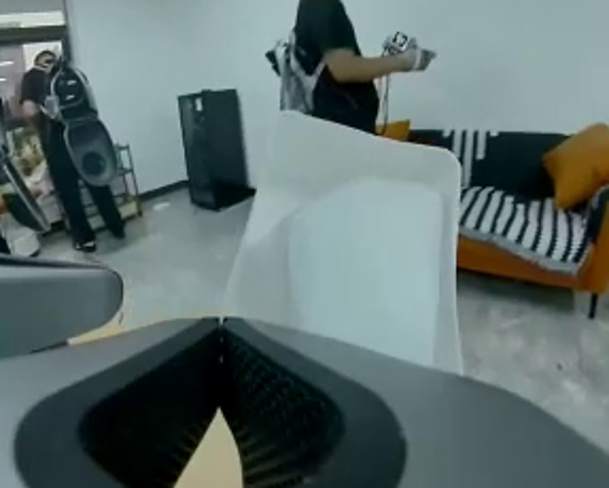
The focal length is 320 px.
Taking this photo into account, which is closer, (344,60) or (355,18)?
(344,60)

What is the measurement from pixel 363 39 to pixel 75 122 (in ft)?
6.443

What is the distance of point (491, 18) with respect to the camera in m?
1.376

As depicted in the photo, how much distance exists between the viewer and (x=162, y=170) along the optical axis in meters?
3.146

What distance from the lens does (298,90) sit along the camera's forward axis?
1.172m

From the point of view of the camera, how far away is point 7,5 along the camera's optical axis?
1.456 m

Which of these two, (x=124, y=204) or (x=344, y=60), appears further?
(x=124, y=204)

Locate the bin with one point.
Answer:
(359, 238)

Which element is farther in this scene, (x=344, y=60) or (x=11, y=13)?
(x=11, y=13)

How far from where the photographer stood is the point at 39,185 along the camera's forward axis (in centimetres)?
215.9

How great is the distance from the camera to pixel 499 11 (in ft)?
4.387

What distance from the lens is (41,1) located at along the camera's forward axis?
1676 millimetres

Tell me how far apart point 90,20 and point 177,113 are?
1342mm

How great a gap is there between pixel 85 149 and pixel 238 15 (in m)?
1.638

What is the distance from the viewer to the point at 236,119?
2.567 metres

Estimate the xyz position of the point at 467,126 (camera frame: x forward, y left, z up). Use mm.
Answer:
(1729, -956, 617)

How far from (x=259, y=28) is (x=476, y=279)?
2.214 m

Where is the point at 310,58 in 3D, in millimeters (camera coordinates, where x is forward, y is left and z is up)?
(1084, -51, 686)
